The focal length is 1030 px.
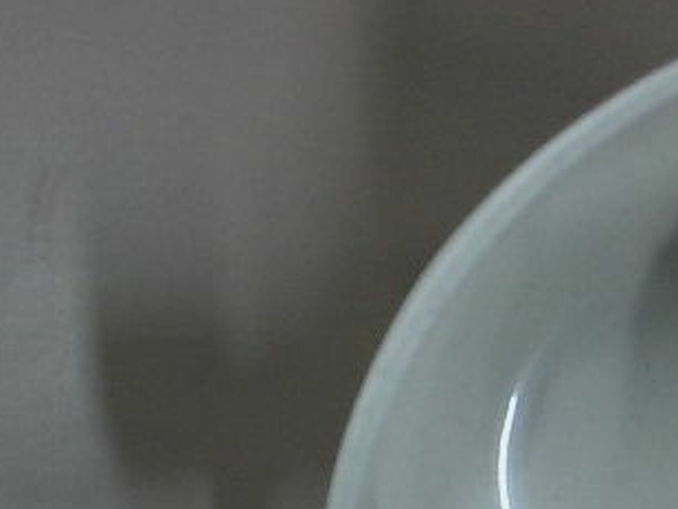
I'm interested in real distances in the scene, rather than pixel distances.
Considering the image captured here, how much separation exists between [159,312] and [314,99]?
4.9 cm

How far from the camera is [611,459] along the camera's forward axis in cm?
19.6

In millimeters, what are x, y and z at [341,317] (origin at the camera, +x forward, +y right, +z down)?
(194, 0, 12)

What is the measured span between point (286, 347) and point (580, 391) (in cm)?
5.5

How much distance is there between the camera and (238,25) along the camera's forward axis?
182 mm

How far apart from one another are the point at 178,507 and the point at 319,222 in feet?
0.206

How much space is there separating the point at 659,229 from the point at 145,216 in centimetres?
9.3

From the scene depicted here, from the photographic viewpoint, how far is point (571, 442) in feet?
0.641

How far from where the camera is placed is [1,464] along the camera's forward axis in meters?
0.194

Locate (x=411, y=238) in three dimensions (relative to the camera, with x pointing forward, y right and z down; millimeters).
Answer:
(192, 13, -3)

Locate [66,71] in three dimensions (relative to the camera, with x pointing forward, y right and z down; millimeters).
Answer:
(181, -49, -33)

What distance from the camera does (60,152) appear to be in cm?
18.4

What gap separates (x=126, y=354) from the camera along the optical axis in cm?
19.2

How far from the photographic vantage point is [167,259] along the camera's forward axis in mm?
189

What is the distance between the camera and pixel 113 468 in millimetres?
196

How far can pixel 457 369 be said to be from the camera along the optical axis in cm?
18.9

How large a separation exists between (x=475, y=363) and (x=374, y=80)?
55mm

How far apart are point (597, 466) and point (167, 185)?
9.6 centimetres
